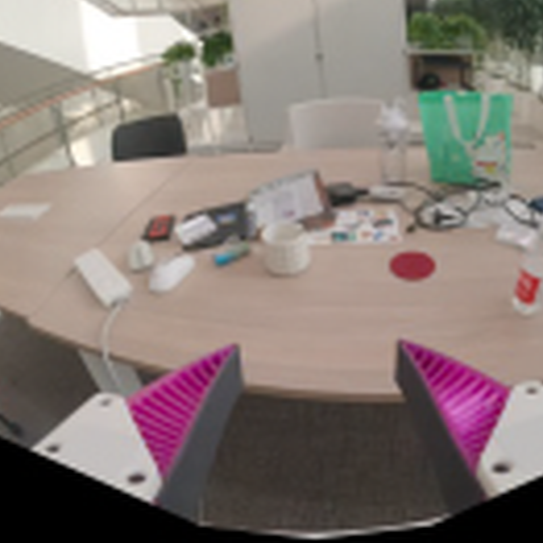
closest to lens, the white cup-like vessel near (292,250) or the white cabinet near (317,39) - the white cup-like vessel
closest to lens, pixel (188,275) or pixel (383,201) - pixel (188,275)
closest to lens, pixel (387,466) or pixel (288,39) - pixel (387,466)
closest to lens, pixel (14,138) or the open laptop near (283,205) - the open laptop near (283,205)
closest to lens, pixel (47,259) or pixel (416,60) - pixel (47,259)
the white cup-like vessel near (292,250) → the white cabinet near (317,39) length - 2685 mm
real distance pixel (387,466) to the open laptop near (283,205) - 1058 mm
